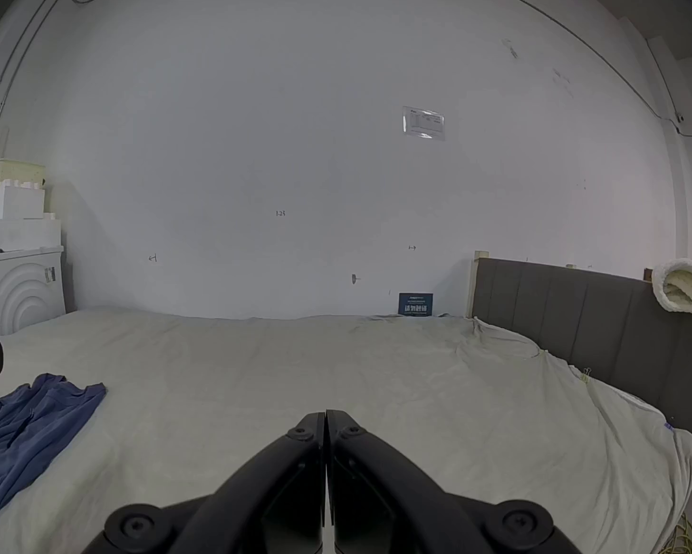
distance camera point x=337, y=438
77 mm
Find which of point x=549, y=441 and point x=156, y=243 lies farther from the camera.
point x=156, y=243
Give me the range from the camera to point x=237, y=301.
1166 mm
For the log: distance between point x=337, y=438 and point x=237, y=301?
1195 mm
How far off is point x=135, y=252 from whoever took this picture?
1074 mm
